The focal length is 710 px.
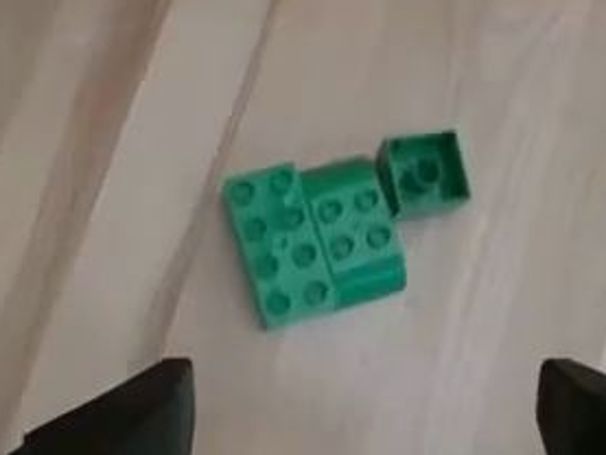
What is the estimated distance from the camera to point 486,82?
1.103ft

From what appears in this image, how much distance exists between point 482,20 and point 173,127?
15.5 centimetres

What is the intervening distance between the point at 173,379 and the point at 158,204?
0.223 m

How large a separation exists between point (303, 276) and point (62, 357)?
10.7cm

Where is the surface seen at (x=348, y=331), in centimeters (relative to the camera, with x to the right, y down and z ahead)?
(2.0, 4.6, 30.8)

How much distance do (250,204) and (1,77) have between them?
0.415 feet

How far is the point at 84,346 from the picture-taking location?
0.296m

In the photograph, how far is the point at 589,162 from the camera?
33.3 cm

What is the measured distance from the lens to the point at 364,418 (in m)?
0.301

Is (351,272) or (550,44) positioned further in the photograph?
(550,44)

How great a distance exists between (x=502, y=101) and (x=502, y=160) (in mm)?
29

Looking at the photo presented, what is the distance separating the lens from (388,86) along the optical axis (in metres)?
0.331

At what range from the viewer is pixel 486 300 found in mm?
316

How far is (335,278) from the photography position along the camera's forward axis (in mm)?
291

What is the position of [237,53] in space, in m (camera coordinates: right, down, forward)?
(-0.030, -0.079, 0.327)

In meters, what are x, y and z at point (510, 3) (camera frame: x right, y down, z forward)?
(0.100, -0.108, 0.345)

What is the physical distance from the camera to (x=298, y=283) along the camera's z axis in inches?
11.39

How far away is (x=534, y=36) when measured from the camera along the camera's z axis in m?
0.343

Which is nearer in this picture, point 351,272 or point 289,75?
point 351,272

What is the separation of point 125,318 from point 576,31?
0.251 m

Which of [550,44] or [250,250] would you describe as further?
[550,44]
